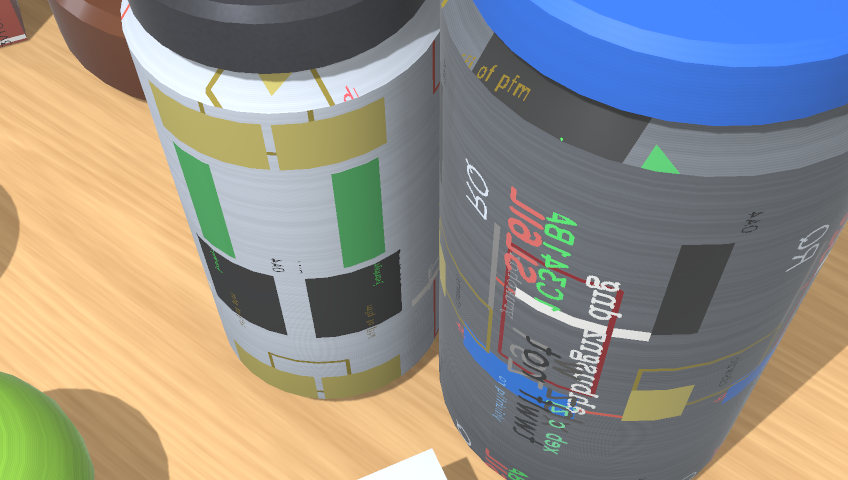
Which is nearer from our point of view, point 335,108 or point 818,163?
point 818,163

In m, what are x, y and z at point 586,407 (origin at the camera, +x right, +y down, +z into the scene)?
(0.032, 0.033, 0.201)

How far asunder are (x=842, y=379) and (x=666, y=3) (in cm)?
17.3

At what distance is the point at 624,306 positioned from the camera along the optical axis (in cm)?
16.9

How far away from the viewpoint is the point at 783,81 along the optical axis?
0.129 m

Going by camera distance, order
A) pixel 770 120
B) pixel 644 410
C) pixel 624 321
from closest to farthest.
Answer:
pixel 770 120
pixel 624 321
pixel 644 410

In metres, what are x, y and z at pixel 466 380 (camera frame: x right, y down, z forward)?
(0.010, 0.032, 0.228)

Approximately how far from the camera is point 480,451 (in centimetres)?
24.8

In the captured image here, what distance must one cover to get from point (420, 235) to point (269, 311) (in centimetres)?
3.8

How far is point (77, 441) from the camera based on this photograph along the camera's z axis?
224mm

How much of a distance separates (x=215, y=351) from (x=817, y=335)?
164mm

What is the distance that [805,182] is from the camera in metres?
0.144

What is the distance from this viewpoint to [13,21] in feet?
1.106

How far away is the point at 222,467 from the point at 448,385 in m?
0.062

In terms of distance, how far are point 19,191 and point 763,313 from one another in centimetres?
22.6

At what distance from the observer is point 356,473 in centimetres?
25.5

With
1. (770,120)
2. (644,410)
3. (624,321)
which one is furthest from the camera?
(644,410)

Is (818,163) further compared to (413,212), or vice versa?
(413,212)

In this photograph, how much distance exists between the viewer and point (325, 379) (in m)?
0.252

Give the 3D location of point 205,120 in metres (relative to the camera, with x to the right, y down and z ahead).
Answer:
(-0.038, -0.021, 0.178)

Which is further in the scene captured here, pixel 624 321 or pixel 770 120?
pixel 624 321

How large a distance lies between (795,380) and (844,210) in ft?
0.388

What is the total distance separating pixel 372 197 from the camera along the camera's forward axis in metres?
0.198
